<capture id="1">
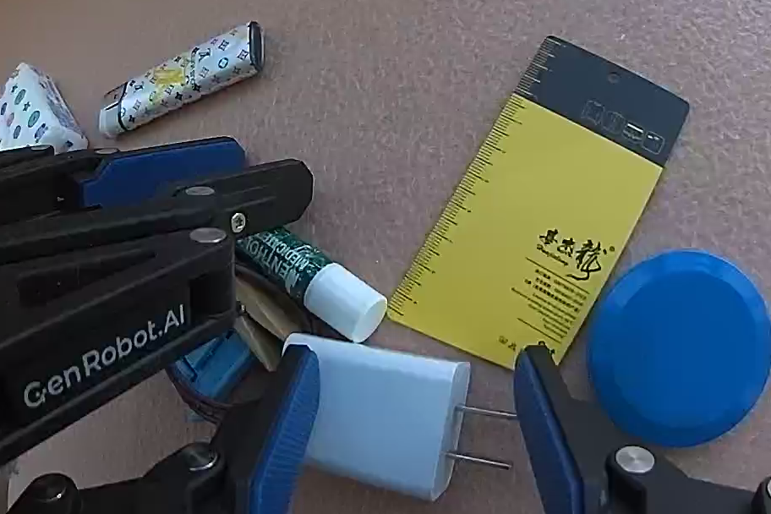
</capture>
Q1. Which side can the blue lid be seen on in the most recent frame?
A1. right

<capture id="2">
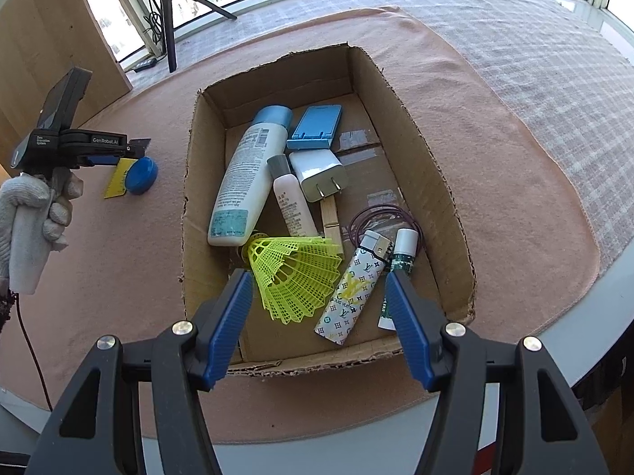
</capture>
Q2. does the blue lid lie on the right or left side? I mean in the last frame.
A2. left

